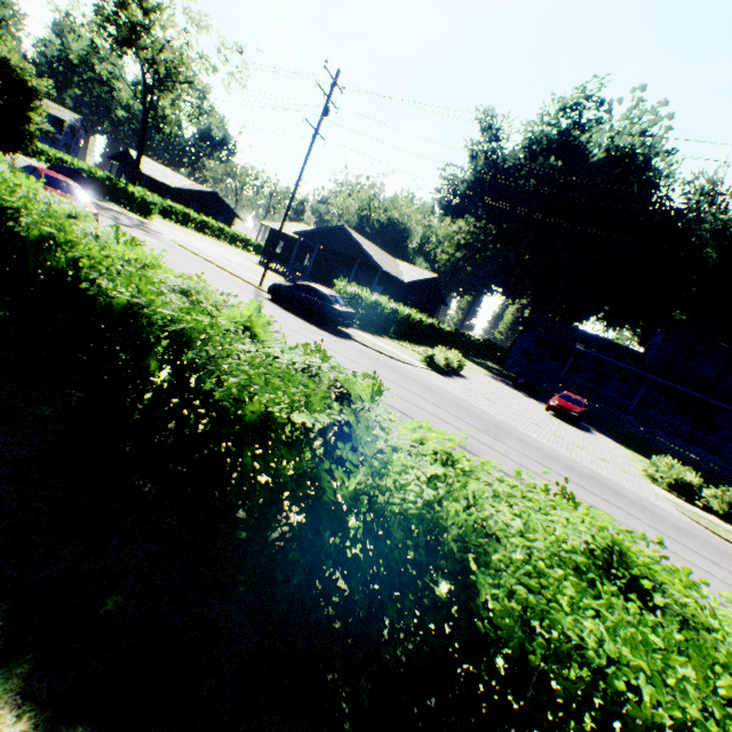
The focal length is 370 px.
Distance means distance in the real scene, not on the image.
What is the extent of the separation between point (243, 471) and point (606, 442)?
24962 millimetres

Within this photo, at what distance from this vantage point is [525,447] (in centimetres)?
1157

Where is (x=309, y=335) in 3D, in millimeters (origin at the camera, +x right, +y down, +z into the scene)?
(-2183, -1168, 14109)

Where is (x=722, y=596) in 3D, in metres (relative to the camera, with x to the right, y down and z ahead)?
(1.94, 1.25, 1.99)

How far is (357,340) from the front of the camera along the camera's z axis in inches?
693

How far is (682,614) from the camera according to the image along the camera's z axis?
192 centimetres

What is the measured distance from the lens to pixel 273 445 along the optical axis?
242cm

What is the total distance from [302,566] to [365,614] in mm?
564

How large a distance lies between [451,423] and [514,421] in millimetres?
5613

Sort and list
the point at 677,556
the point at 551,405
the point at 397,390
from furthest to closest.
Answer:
1. the point at 551,405
2. the point at 397,390
3. the point at 677,556

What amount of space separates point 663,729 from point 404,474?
1.39 metres

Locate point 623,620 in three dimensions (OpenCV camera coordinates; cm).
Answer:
(118, 116, 167)

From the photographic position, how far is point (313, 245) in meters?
39.7

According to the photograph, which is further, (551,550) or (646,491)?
(646,491)

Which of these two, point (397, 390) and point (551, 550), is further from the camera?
point (397, 390)

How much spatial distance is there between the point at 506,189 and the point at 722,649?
5785cm

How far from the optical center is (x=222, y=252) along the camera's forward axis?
36.2 meters

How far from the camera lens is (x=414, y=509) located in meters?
1.92

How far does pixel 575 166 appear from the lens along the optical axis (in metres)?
38.5

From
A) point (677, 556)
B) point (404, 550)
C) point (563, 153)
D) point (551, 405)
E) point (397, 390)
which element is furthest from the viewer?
point (563, 153)

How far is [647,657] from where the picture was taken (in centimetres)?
140

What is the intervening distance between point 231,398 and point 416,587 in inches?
70.1

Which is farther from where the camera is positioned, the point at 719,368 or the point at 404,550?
the point at 719,368
